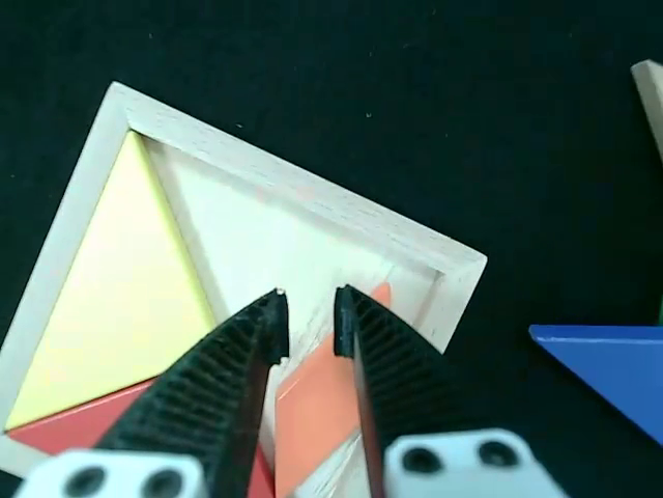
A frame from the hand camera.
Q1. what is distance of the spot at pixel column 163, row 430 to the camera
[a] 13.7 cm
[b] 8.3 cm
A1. [b]

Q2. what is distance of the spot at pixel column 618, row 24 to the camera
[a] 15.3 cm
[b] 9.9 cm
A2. [a]

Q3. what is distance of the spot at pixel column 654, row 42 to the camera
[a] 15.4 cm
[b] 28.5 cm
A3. [a]

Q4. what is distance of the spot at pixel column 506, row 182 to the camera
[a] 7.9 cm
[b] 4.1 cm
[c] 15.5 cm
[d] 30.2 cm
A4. [c]

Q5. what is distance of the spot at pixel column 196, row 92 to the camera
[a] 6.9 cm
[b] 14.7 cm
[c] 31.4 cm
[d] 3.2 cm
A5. [b]

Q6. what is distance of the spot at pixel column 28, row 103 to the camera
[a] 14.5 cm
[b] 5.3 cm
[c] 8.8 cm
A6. [a]

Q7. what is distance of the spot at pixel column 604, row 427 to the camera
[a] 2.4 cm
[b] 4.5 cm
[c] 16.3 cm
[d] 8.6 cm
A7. [c]

